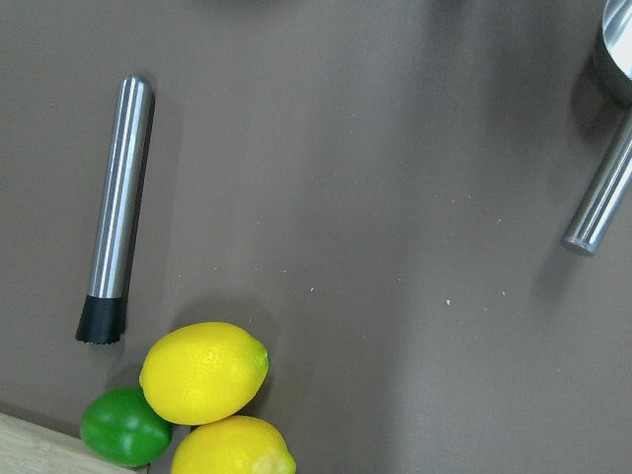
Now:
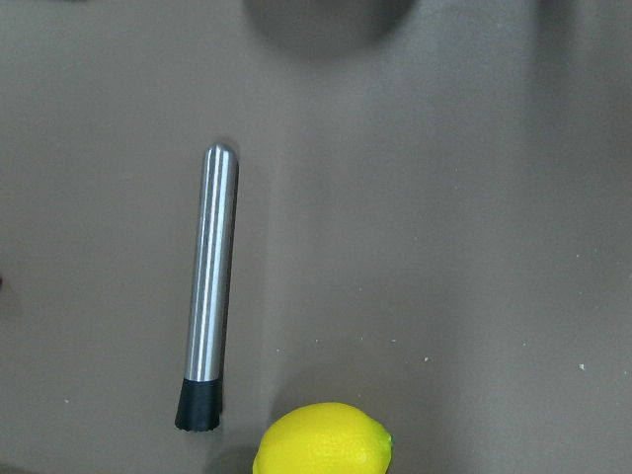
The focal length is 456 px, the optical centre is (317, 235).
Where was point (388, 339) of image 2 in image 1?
[280, 269]
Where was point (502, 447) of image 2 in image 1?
[372, 373]
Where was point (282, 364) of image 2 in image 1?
[183, 289]
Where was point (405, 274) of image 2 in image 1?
[300, 210]
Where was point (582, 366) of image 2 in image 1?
[448, 302]
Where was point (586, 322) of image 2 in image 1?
[455, 262]
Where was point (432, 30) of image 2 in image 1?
out of view
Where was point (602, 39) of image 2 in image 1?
[493, 2]
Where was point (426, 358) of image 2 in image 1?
[311, 289]
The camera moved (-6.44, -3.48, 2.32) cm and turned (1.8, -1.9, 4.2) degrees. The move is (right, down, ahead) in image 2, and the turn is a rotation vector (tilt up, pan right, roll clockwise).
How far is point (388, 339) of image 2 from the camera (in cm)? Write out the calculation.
In image 1: (280, 269)
Lens distortion: small
Without the rotation = (280, 269) rotated by (-1.8, 1.9, -4.2) degrees = (298, 285)
Disparity in x = 298 - 388 = -90 px
Pixels from centre = 298 - 317 = -19 px
Depth = (focal length · move right - pixels from centre · move ahead) / disparity = (456 · (-6.44) - (-19) · 2.32) / (-90) = (-2936.64 - (-44.08)) / (-90) = -2892.56 / (-90) = 32.1 cm
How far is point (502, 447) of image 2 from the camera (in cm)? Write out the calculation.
In image 1: (372, 373)
Lens distortion: small
Without the rotation = (372, 373) rotated by (-1.8, 1.9, -4.2) degrees = (399, 384)
Disparity in x = 399 - 502 = -103 px
Pixels from centre = 399 - 317 = 82 px
Depth = (focal length · move right - pixels from centre · move ahead) / disparity = (456 · (-6.44) - 82 · 2.32) / (-103) = (-2936.64 - 190.24) / (-103) = -3126.88 / (-103) = 30.4 cm
